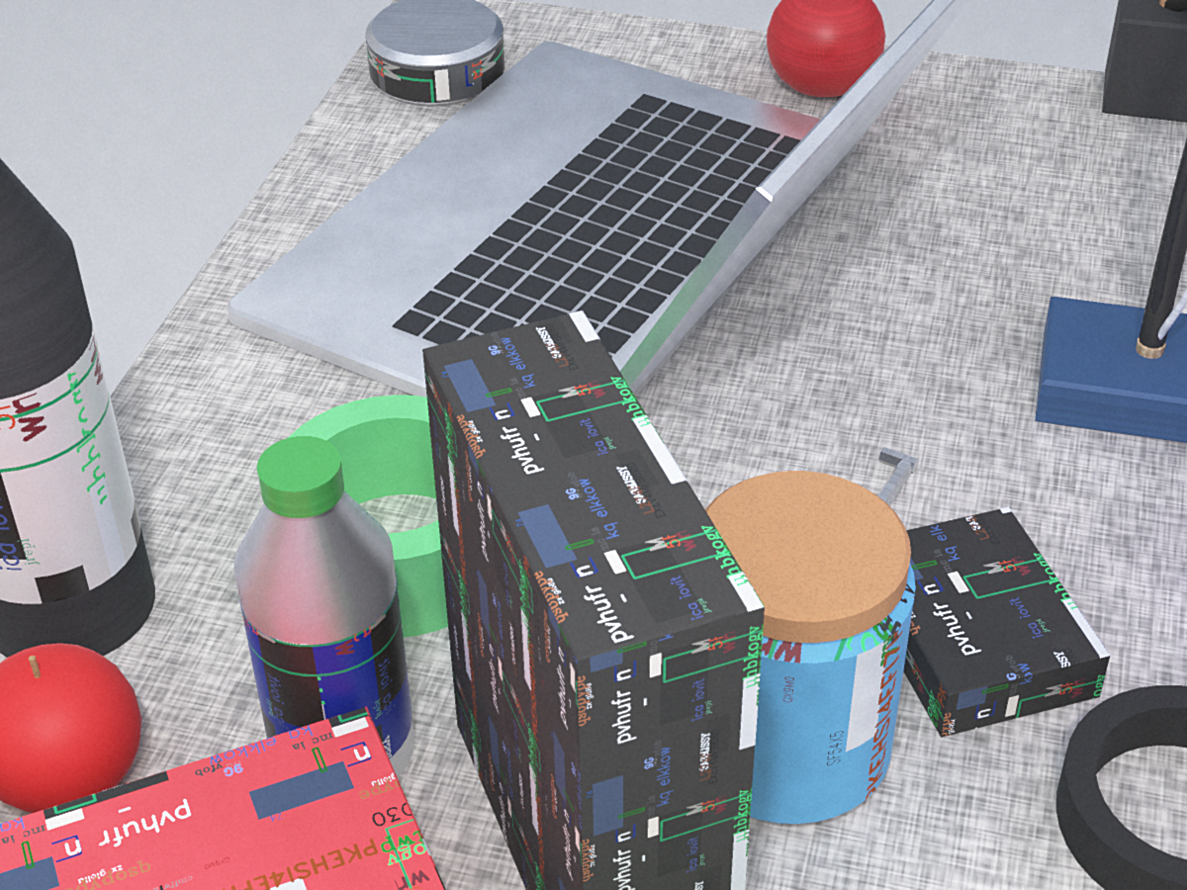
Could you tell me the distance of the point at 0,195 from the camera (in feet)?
2.250

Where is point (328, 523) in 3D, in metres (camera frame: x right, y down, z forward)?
(-0.096, 0.028, 0.678)

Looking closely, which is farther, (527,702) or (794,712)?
(794,712)

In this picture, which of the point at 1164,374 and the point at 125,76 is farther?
the point at 125,76

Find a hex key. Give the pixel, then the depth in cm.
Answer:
[898, 475], 88.7 cm

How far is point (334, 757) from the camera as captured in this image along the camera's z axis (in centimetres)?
69.8

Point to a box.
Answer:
(590, 620)

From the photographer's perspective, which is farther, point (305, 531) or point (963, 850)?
point (963, 850)

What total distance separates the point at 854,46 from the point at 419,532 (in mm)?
471

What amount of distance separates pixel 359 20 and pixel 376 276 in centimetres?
190.7

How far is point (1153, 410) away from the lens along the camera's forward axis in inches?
35.49

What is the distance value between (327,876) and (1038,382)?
1.533 ft

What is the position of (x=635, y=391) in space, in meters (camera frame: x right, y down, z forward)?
(0.021, -0.027, 0.938)

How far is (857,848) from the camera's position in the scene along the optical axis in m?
0.735

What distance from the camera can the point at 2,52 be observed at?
2.753m

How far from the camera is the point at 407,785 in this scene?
0.761m

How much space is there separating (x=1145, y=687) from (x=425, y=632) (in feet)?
0.999

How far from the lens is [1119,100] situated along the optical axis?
112.7 cm

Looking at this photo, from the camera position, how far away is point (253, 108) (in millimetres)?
2629
